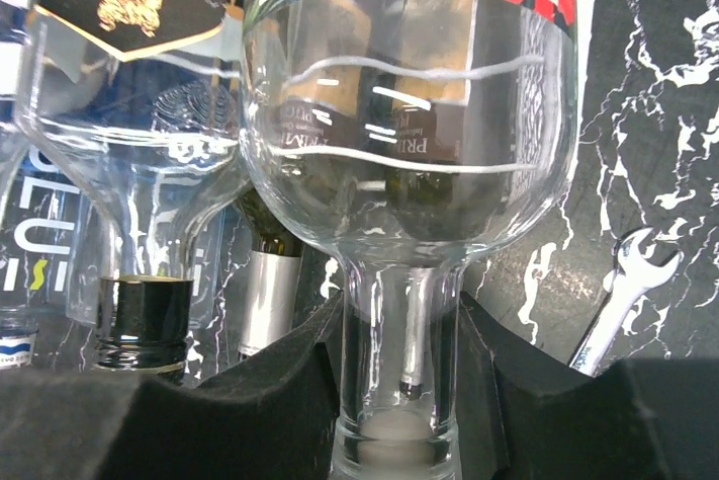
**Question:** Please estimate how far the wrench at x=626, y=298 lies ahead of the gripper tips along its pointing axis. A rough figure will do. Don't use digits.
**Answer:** six centimetres

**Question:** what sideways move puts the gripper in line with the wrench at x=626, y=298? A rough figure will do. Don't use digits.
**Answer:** thirteen centimetres to the right

